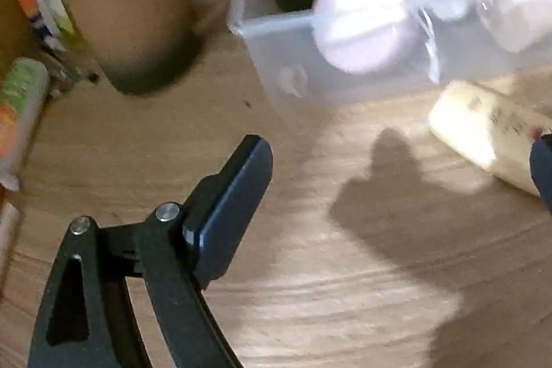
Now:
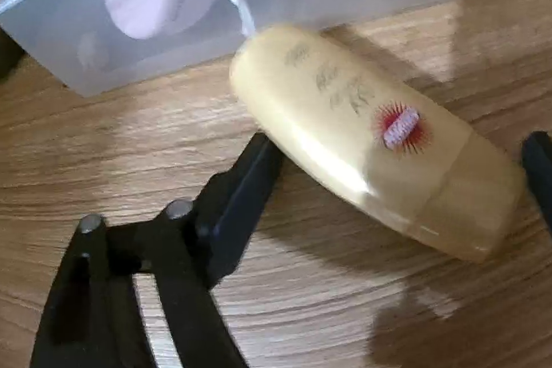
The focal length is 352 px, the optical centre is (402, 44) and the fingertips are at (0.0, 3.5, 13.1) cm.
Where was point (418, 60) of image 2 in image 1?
[534, 100]
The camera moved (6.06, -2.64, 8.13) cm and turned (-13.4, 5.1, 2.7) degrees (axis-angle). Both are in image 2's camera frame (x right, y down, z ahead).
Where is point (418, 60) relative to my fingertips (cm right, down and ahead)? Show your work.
Match in image 1: (534, 100)
Lens distortion: too large to triangulate
Depth ≈ 14.8 cm
Right of the camera = (x - centre x) × depth / focal length = (418 - 402) × 14.8 / 352 = 0.7 cm
Down from the camera = (y - centre y) × depth / focal length = (60 - 44) × 14.8 / 352 = 0.7 cm
From the fingertips = (right, down, depth) - fingertips = (0.7, 0.7, 14.8) - (0.0, 3.5, 13.1) = (0.7, -2.8, 1.7) cm
Is that point where the fingertips would close? no
